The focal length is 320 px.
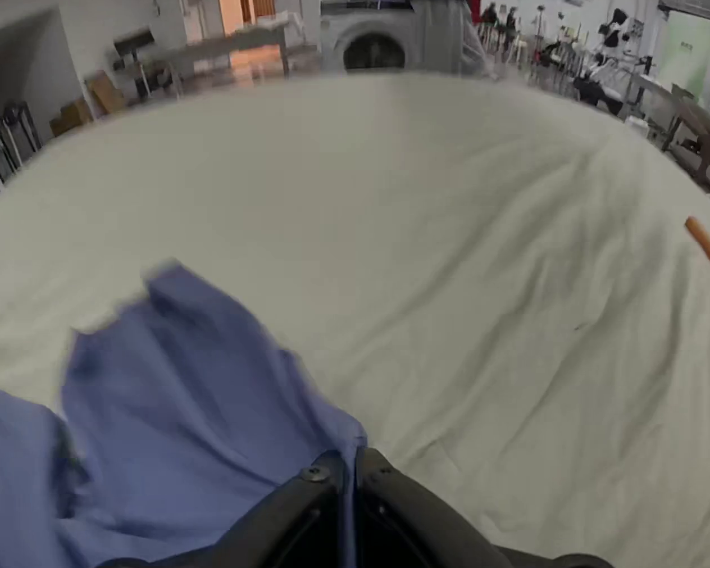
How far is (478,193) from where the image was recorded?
296mm

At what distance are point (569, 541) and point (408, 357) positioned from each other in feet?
0.47

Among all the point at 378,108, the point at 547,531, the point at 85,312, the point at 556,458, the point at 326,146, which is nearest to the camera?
the point at 547,531

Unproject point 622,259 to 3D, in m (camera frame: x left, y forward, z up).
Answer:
(-0.249, 0.230, 0.029)

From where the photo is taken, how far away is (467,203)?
285 millimetres

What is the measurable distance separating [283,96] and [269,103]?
0.05m

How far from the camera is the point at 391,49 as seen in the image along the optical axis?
1.55 metres

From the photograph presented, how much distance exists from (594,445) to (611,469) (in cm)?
1.9

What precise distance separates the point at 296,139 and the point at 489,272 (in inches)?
12.55

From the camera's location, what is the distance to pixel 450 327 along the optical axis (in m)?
0.19

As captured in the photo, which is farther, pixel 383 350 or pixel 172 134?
pixel 172 134

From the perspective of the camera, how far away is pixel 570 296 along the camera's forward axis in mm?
203

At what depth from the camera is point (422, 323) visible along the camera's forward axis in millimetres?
196

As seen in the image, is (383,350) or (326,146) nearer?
(383,350)

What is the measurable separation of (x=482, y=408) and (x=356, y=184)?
239 millimetres

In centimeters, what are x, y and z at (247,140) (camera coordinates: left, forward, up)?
(15.5, 42.3, 21.1)

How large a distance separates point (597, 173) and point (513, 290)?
311mm

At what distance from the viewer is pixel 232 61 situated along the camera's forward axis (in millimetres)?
5412

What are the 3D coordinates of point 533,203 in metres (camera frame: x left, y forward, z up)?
(-0.179, 0.285, 0.084)

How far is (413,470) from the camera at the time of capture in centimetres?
13.7

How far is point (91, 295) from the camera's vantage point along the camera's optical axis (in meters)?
0.23

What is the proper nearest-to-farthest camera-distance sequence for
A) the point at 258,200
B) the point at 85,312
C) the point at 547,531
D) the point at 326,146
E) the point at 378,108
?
the point at 547,531
the point at 85,312
the point at 258,200
the point at 326,146
the point at 378,108

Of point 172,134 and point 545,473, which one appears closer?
point 545,473
